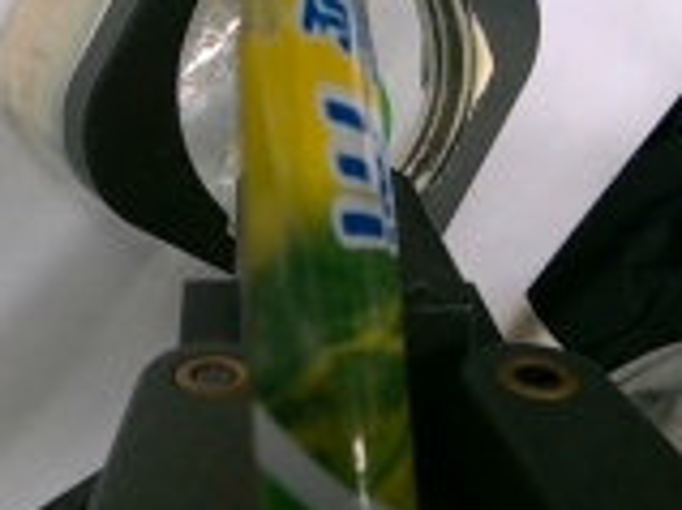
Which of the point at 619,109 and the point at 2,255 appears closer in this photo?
the point at 2,255

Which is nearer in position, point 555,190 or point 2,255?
point 2,255

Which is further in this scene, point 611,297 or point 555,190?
point 611,297

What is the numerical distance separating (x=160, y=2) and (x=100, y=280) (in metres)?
0.111

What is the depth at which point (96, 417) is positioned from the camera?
24.6 cm

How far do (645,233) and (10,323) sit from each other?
25.6cm

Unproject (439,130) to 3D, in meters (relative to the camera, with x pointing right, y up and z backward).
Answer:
(0.018, 0.023, -0.177)

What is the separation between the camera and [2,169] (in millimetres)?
212

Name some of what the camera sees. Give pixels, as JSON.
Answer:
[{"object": "yellow bag", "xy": [323, 135]}]

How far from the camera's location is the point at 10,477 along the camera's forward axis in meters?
0.238

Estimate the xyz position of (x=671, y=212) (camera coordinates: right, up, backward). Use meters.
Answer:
(0.129, 0.018, -0.387)

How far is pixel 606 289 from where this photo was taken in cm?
37.5

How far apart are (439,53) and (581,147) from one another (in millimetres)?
141

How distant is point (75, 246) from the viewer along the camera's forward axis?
227mm

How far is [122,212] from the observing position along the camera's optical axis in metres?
0.145

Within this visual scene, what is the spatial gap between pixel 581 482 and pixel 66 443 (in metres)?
0.201

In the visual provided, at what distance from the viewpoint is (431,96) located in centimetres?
17.9

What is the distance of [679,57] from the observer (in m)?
0.314
